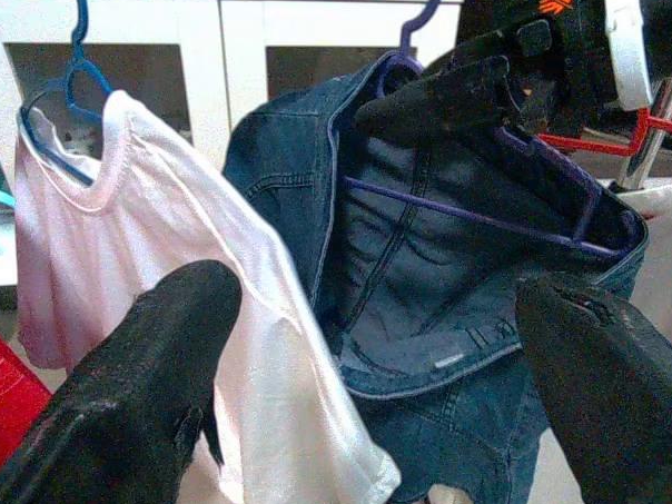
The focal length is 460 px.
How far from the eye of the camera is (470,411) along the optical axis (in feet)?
1.148

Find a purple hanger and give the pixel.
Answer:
(478, 213)

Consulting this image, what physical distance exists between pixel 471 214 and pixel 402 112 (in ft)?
0.419

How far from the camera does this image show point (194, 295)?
0.082 m

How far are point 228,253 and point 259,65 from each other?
47.3 centimetres

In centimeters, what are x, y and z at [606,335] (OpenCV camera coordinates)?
(4.4, 1.4, 7.3)

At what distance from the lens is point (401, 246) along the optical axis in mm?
376

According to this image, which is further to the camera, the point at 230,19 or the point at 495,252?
the point at 230,19

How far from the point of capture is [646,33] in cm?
15.9

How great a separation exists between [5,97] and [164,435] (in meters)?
0.678

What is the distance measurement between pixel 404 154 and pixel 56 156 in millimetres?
272

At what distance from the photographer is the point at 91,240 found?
1.110 feet

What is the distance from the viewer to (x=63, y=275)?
411 millimetres

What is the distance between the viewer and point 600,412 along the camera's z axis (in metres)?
0.072

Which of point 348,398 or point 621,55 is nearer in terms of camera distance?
point 621,55

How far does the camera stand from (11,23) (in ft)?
1.756

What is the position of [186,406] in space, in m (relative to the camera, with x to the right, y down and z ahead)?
(-0.025, 0.026, 0.075)

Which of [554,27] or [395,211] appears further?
[395,211]
